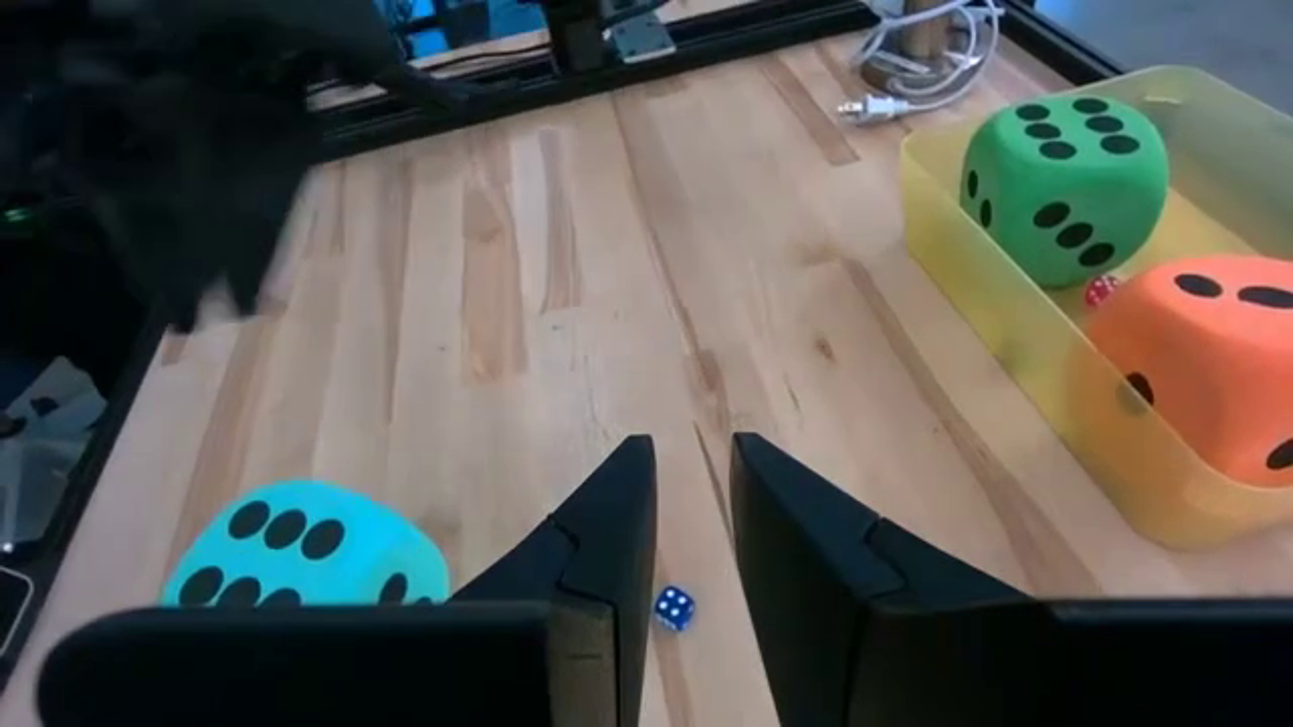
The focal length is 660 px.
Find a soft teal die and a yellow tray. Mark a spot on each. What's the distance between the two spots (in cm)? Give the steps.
Soft teal die: at (312, 546), depth: about 25.2 cm
Yellow tray: at (1186, 505), depth: about 24.9 cm
Difference in the image plane: about 33.5 cm
Depth difference = 25.2 - 24.9 = 0.3 cm
Straight-line distance = sqrt(difference in the image plane^2 + depth difference^2) = sqrt(33.5^2 + 0.3^2) = 33.5 cm
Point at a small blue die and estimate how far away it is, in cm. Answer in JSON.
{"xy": [675, 606], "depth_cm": 28.8}
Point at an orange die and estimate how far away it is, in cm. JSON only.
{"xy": [1192, 330], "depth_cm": 23.9}
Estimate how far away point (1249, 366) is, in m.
0.225
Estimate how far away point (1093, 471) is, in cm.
29.2
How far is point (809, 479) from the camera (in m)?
0.088
